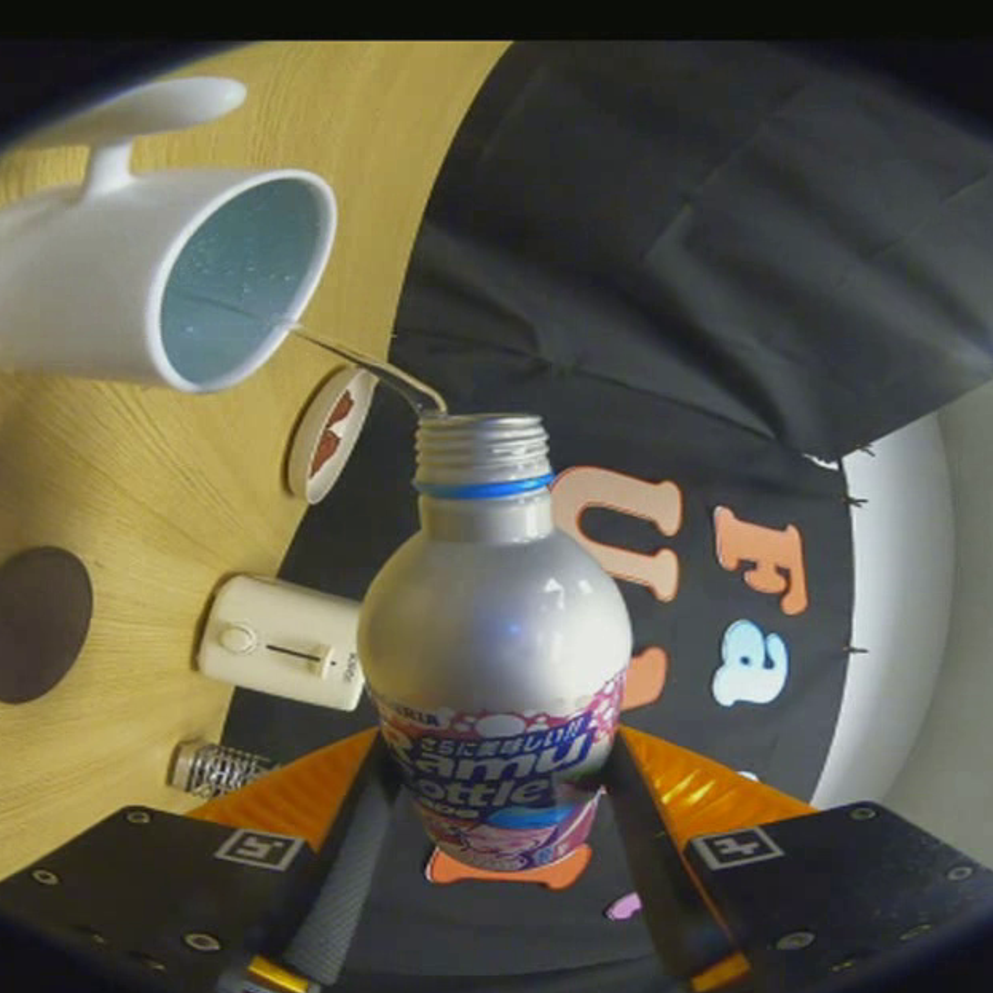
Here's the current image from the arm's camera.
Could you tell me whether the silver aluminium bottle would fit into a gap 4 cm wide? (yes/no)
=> no
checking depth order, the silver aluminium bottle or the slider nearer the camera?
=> The silver aluminium bottle is closer to the camera.
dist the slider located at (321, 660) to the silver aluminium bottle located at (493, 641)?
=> Roughly 43.2 cm in a straight line.
